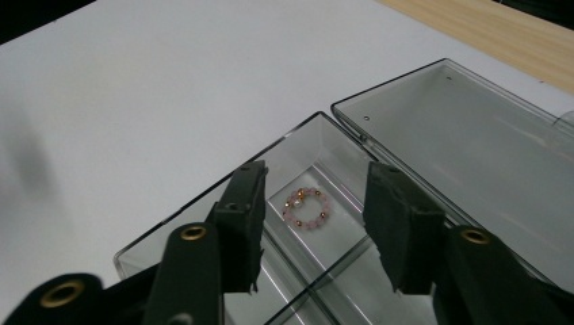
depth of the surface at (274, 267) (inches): 6
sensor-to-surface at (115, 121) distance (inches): 10
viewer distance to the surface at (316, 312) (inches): 6
